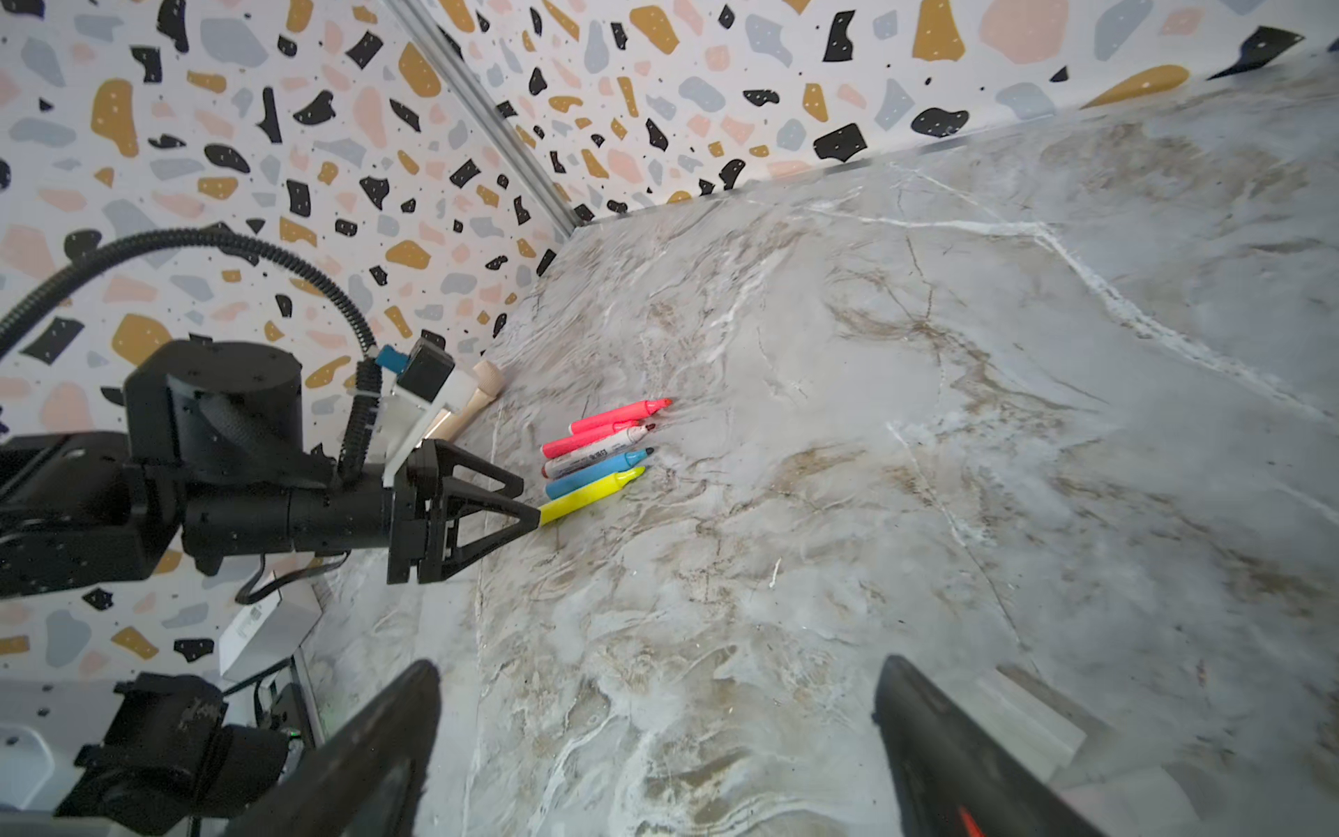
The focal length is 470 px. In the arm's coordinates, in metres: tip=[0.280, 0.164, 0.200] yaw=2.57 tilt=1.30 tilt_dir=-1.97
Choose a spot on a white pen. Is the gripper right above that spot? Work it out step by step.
White pen: at (560, 466)
Going straight down, the gripper lands at: (879, 813)
Offset right in the image ≈ -0.217 m
Offset up in the image ≈ 0.258 m
Image right, in the arm's axes = (cos(yaw), sin(yaw)) = (cos(2.57), sin(2.57)) = (-0.841, 0.541)
Image up, in the arm's axes = (-sin(yaw), cos(yaw)) = (-0.541, -0.841)
Move = offset right × image right + offset up × image up = -0.217 × (-0.841, 0.541) + 0.258 × (-0.541, -0.841) = (0.043, -0.334) m
Target = tip + move = (0.280, 0.164) + (0.043, -0.334) = (0.323, -0.170) m
Length of the move = √(0.043² + (-0.334)²) = 0.337 m
Lined up (within 0.02 m)? 0.337 ≥ 0.02, so no
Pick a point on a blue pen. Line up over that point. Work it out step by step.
Blue pen: at (625, 460)
Going straight down, the gripper lands at: (879, 813)
Offset right in the image ≈ -0.139 m
Offset up in the image ≈ 0.233 m
Image right, in the arm's axes = (cos(yaw), sin(yaw)) = (cos(2.57), sin(2.57)) = (-0.841, 0.541)
Image up, in the arm's axes = (-sin(yaw), cos(yaw)) = (-0.541, -0.841)
Move = offset right × image right + offset up × image up = -0.139 × (-0.841, 0.541) + 0.233 × (-0.541, -0.841) = (-0.009, -0.271) m
Target = tip + move = (0.280, 0.164) + (-0.009, -0.271) = (0.271, -0.107) m
Length of the move = √((-0.009)² + (-0.271)²) = 0.271 m
Lined up before the move (within 0.02 m)? 0.271 ≥ 0.02, so no
